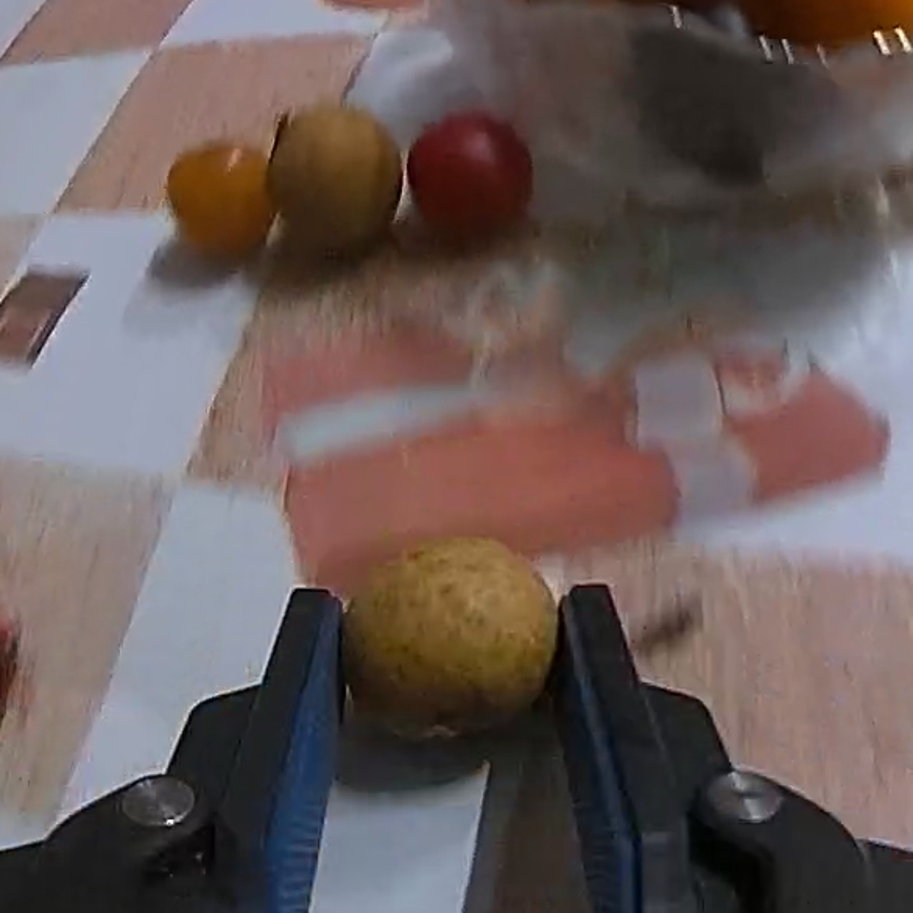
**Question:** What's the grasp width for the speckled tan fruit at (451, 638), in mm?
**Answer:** 25

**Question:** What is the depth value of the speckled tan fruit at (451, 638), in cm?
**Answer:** 10.8

